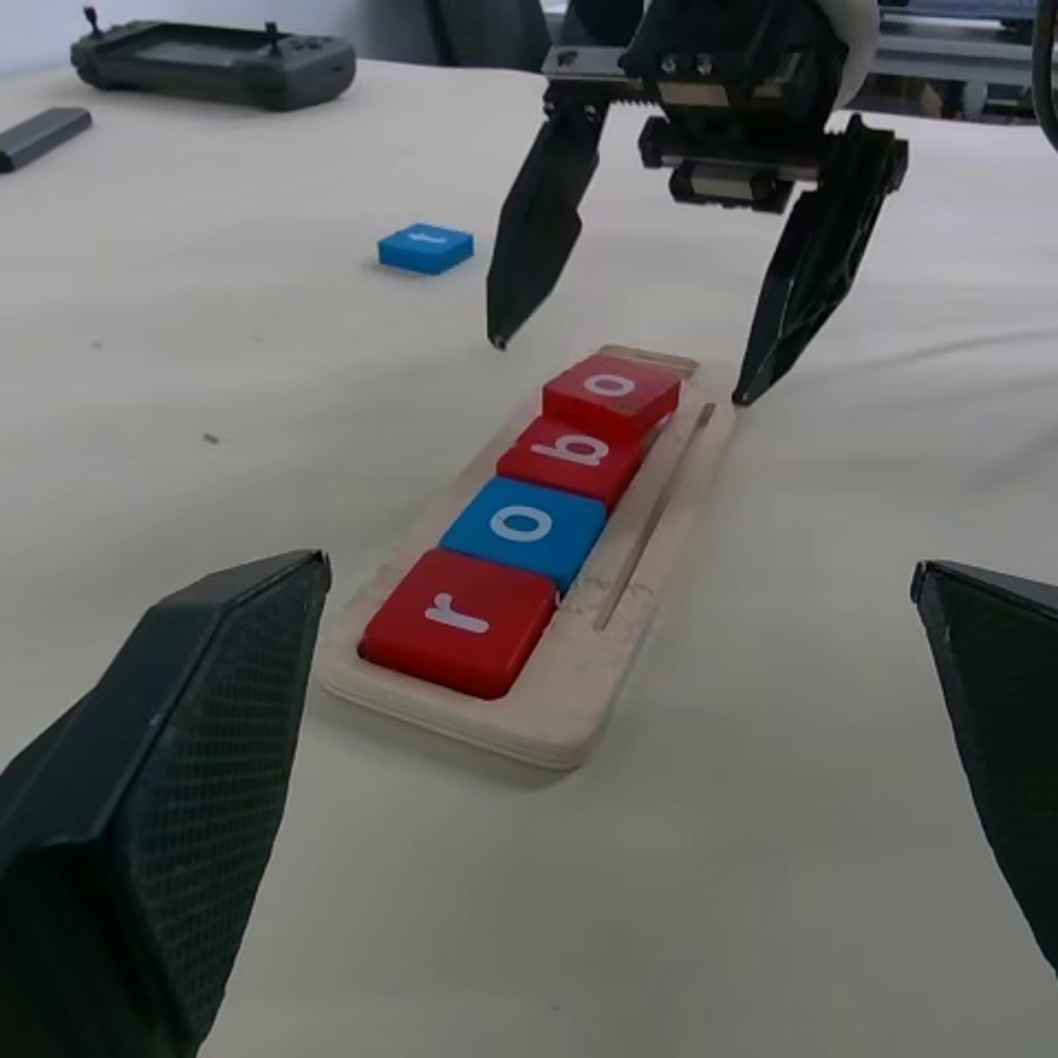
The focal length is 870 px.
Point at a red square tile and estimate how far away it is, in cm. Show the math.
Pixel: (463, 622)
Endpoints: (391, 597), (533, 644)
Apparent size = sqrt((533 - 391)**2 + (644 - 597)**2) = 150 px
Physical size ~ 3.3 cm
Distance from the camera = focal length * physical size / apparent size = 870 * 3.3 / 150 = 19.1 cm
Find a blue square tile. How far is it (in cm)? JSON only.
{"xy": [527, 527], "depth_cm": 20.9}
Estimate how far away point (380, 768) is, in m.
0.170
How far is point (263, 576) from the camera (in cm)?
8.5
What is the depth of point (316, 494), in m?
0.241
